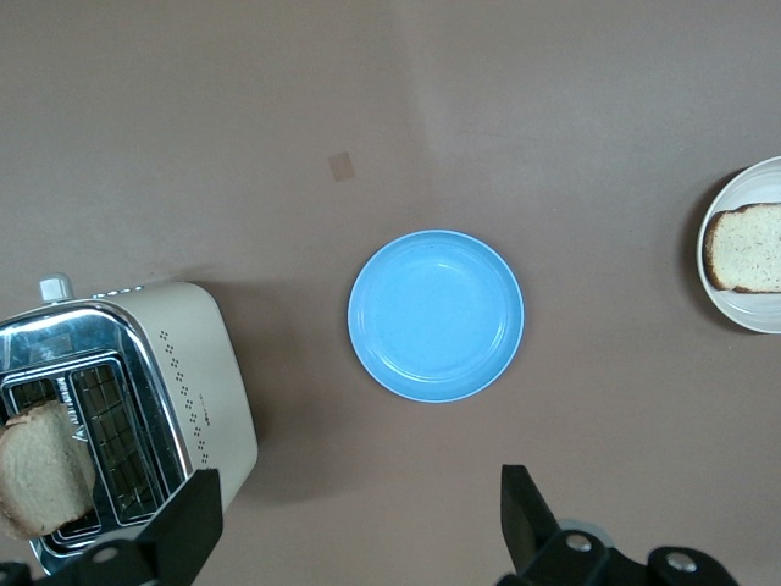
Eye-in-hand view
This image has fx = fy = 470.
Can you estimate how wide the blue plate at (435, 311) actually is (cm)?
Approximately 19.7 cm.

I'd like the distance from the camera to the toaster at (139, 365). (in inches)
Approximately 15.1 in.

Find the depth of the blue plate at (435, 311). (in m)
Approximately 0.548 m.

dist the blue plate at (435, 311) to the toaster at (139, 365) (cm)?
Approximately 30.6 cm.

